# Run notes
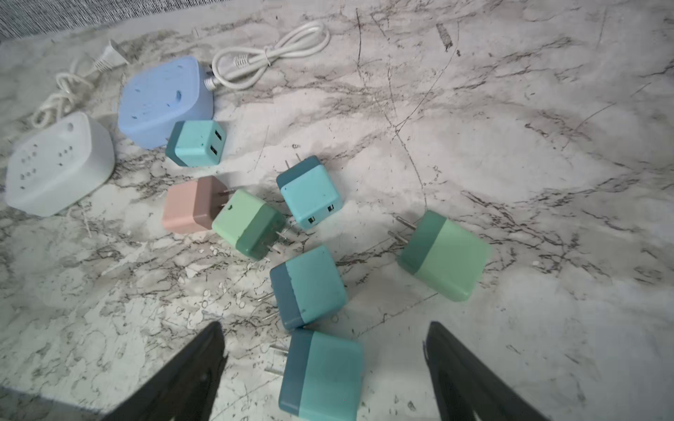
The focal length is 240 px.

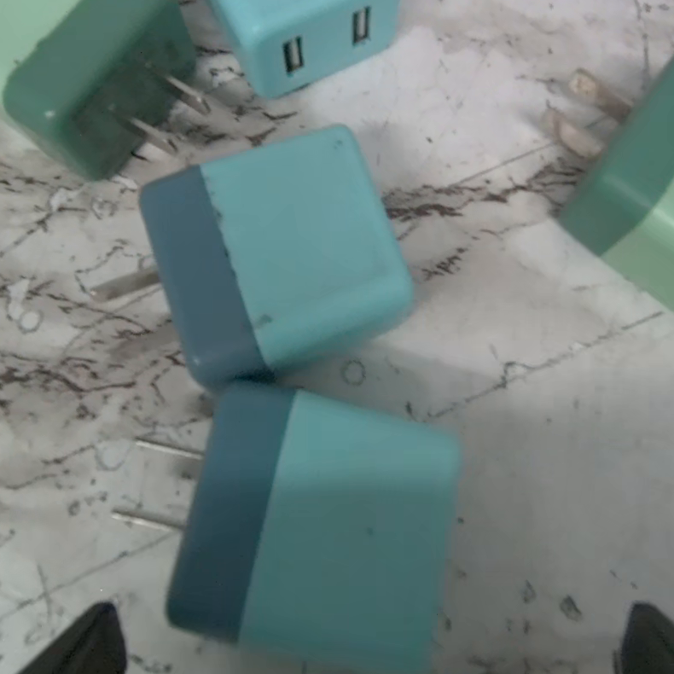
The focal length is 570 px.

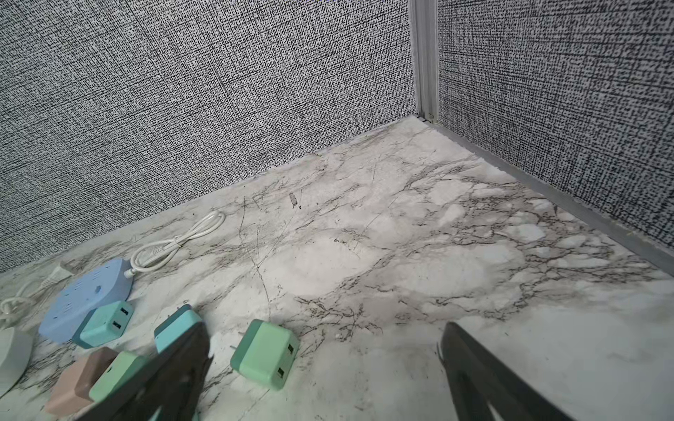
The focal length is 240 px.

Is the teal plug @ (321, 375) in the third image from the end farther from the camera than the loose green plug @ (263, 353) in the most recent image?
No.
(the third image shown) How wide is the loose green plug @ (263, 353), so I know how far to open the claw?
Around 2.0 inches.
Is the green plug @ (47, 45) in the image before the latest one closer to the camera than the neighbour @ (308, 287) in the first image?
Yes.
